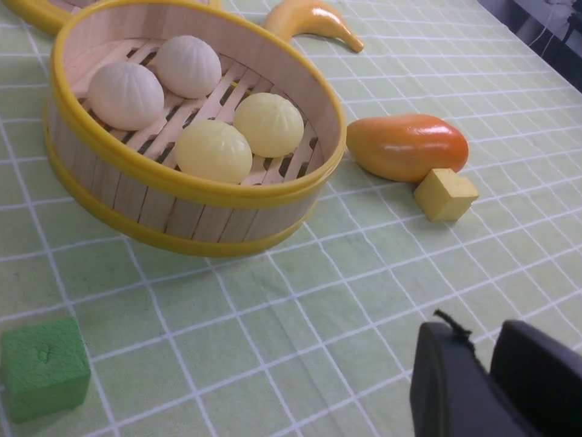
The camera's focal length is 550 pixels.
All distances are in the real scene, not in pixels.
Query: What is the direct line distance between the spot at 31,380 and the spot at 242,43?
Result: 337 mm
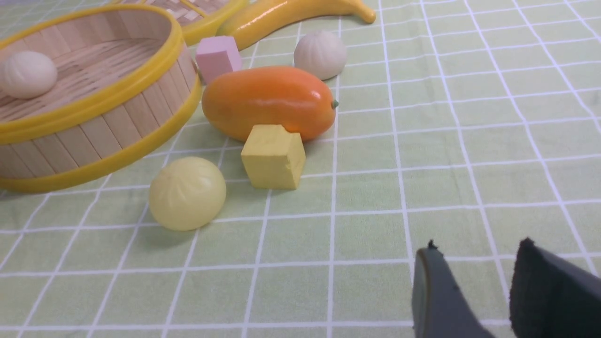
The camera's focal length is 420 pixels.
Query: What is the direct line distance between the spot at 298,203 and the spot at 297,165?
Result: 30 mm
